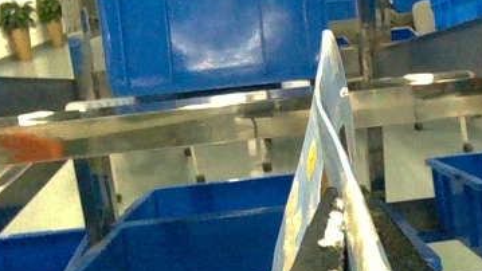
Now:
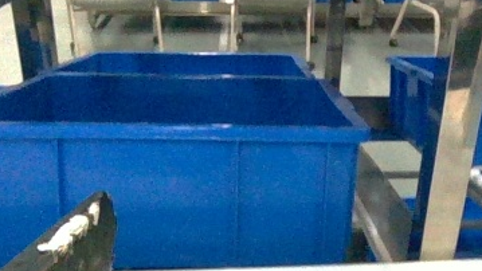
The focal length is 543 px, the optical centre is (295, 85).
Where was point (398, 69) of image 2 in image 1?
[440, 172]
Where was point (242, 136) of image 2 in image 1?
out of view
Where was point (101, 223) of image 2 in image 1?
on the gripper
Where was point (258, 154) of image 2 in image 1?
out of view
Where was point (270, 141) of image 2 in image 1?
out of view
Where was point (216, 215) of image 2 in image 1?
out of view
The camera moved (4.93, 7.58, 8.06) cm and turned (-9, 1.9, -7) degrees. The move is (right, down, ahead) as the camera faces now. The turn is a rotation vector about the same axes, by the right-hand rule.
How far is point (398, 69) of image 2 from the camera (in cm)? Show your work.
Match in image 1: (440, 172)
Lens distortion: small
Without the rotation = (440, 172) rotated by (9, -1.9, 7) degrees = (413, 101)
Disparity in y = 101 − 69 = 32 px
Pixels from centre = 101 − 85 = 16 px
Depth = (focal length × move down − pixels from centre × move ahead) / disparity = (543 × 7.58 − 16 × 8.06) / 32 = (4115.94 − 128.96) / 32 = 3986.98 / 32 = 124.6 cm
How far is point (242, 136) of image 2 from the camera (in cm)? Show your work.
Match in image 1: out of view, so can't triangulate
Depth by eye ≈ 57.8 cm
